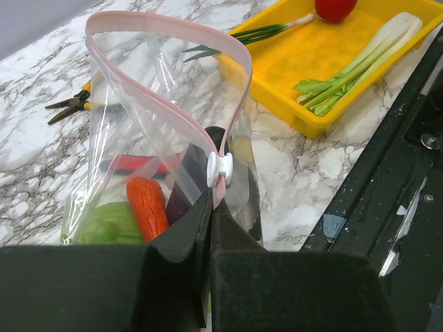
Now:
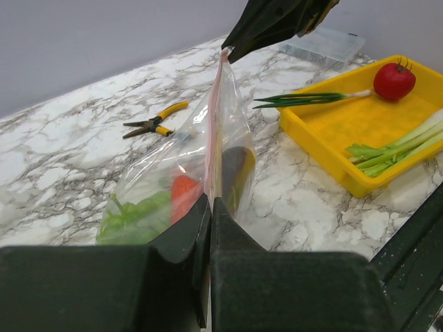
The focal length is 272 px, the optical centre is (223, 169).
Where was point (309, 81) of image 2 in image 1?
[247, 15]
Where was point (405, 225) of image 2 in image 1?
[361, 156]
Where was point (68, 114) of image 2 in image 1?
out of view
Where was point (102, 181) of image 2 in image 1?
[36, 180]
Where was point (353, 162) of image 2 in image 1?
[302, 102]
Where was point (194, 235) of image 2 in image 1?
on the gripper
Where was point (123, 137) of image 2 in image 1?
[49, 124]
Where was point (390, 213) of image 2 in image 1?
[345, 148]
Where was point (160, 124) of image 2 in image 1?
[89, 100]
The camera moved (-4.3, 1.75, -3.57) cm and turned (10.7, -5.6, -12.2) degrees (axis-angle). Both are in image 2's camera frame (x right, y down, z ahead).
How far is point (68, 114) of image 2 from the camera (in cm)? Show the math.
Same point in image 1: out of view, so can't triangulate
Depth ≈ 61.1 cm
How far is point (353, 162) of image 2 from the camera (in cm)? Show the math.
Same point in image 1: (302, 102)
Lens distortion: small
With the camera's turn undone = (302, 102) rotated by (-10.7, 5.6, 12.2) degrees = (337, 173)
Disparity in x = 337 - 353 = -16 px
Pixels from centre = 337 - 223 = 114 px
Depth = (focal length · move right - pixels from centre · move ahead) / disparity = (272 · (-4.3) - 114 · (-3.57)) / (-16) = (-1169.6 - (-406.98)) / (-16) = -762.62 / (-16) = 47.7 cm
